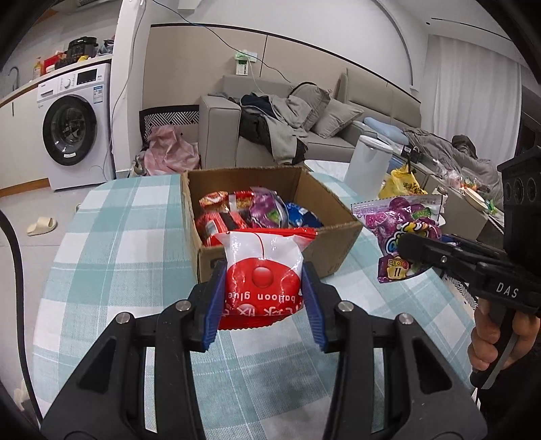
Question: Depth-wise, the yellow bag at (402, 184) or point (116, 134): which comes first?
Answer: the yellow bag at (402, 184)

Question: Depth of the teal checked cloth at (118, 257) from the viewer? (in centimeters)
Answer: 24.7 cm

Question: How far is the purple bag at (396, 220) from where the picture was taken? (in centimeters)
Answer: 14.4 cm

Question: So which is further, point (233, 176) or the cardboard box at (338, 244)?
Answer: point (233, 176)

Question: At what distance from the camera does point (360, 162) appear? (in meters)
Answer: 0.639 m

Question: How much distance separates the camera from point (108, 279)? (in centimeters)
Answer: 21.3 cm

